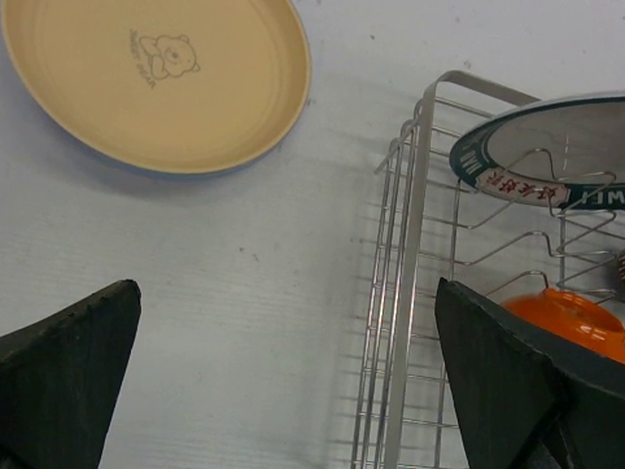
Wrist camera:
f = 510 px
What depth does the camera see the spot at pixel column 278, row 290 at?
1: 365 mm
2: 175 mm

1: 365 mm

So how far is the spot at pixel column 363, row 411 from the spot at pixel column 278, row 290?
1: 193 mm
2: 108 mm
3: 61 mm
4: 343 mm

2: 108 mm

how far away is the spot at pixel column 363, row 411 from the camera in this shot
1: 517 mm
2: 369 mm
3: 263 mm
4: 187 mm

2: 369 mm

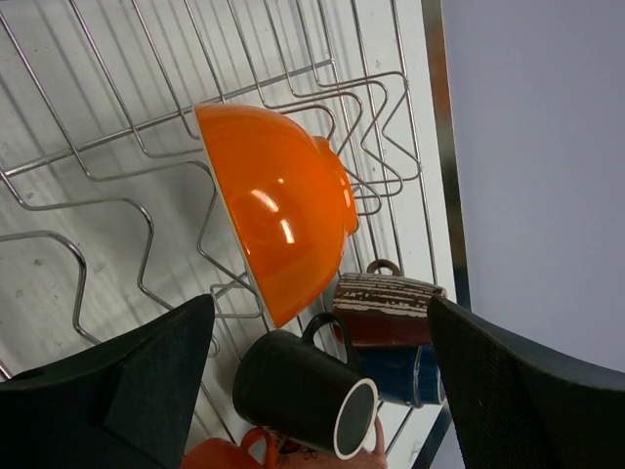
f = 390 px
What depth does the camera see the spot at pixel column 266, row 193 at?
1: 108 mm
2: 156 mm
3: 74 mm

2: 156 mm

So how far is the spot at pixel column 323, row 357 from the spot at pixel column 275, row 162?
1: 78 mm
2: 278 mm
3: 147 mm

3: 147 mm

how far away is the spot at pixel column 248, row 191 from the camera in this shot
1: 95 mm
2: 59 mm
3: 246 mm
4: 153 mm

4: 153 mm

